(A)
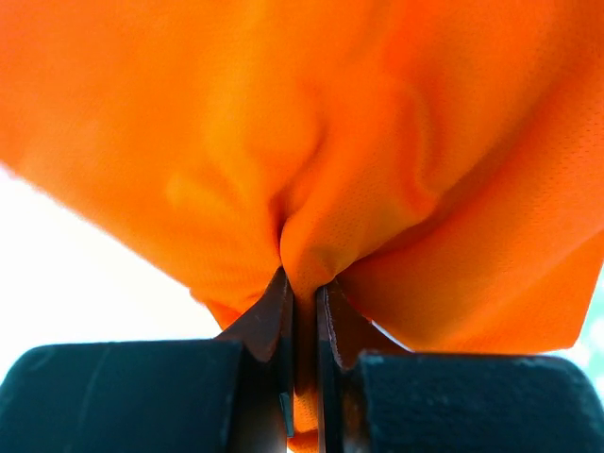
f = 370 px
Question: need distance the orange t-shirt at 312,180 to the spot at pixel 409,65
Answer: Approximately 47 mm.

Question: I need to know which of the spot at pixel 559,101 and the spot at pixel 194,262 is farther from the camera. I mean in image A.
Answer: The spot at pixel 194,262.

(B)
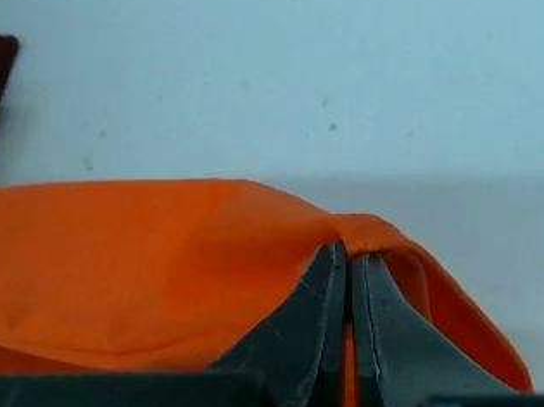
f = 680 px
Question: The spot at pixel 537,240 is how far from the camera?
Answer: Approximately 472 mm.

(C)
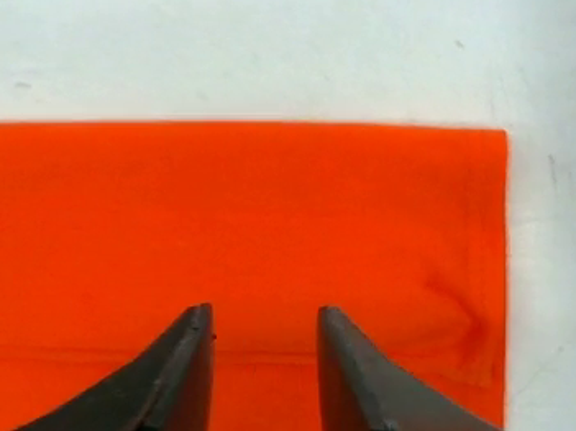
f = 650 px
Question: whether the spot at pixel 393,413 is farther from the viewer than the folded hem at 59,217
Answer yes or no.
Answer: No.

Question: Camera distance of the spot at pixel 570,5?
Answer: Approximately 291 mm.

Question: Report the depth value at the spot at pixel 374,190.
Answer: Approximately 281 mm.

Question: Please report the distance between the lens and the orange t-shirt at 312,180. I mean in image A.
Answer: Approximately 126 mm.

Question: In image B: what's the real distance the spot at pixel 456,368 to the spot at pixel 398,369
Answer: Approximately 7 mm.

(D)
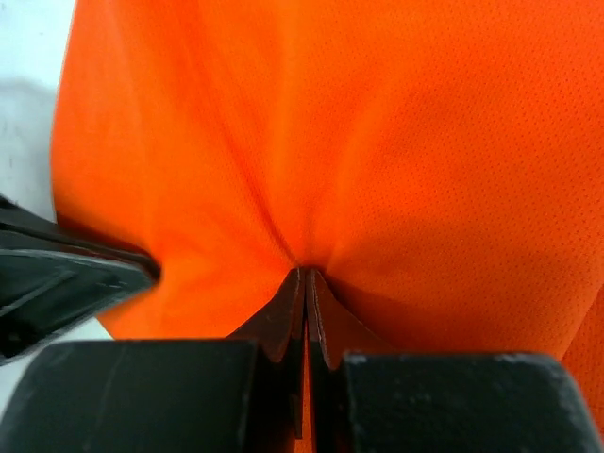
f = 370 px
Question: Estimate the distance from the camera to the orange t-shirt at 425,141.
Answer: Approximately 116 mm.

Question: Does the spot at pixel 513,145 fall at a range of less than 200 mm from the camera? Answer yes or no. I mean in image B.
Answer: No.

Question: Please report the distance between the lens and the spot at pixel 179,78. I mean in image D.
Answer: Approximately 152 mm.

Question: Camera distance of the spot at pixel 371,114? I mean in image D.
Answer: Approximately 122 mm.

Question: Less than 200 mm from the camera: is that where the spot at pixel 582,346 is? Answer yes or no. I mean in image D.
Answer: Yes.

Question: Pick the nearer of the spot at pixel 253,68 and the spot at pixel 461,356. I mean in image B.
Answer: The spot at pixel 461,356.

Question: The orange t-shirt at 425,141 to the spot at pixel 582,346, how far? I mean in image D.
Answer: Approximately 75 mm.

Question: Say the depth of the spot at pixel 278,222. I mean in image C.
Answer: Approximately 282 mm.

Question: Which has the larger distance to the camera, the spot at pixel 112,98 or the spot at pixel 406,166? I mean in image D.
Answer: The spot at pixel 112,98.

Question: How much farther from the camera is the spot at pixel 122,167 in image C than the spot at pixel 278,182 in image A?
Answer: 163 mm.

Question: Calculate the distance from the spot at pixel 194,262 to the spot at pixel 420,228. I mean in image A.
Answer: Approximately 85 mm.

